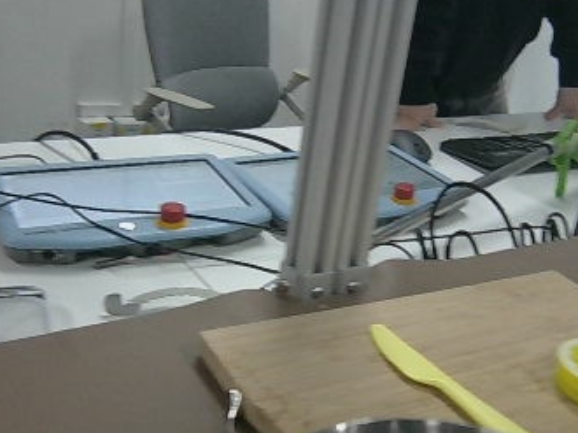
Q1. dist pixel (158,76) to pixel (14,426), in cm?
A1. 178.1 centimeters

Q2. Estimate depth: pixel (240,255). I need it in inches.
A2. 36.6 inches

